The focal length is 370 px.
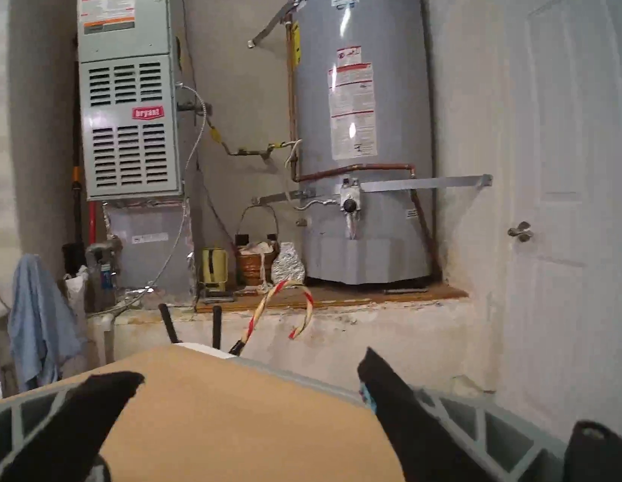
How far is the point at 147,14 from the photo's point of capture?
1.257m

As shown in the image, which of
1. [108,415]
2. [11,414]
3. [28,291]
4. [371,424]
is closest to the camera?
[11,414]

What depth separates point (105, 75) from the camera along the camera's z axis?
1.235 metres

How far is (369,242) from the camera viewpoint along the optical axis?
1.568m

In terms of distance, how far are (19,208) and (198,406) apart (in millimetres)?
1349

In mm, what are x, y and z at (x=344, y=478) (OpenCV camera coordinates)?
(29, 173, 251)

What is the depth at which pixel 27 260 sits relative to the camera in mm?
952

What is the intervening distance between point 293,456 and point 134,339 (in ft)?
3.920

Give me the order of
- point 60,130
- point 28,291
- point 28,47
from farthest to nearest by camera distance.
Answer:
point 60,130, point 28,47, point 28,291

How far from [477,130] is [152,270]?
1449mm

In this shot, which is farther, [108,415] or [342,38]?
[342,38]

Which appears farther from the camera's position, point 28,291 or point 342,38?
point 342,38

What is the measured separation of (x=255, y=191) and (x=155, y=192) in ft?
2.721

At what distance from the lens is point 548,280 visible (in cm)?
121.0

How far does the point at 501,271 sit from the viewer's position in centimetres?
142.9

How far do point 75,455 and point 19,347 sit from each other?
120.6 cm

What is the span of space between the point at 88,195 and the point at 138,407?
3.896ft

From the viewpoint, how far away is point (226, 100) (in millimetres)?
2043

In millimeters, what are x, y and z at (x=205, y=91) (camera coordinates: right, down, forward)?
(-572, -853, 2022)

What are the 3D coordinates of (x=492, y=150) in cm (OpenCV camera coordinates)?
(69.4, -34.7, 145.2)

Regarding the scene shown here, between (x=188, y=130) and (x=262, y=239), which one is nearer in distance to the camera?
(x=188, y=130)

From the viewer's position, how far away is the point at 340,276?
1.605 meters

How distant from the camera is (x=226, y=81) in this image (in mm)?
2046
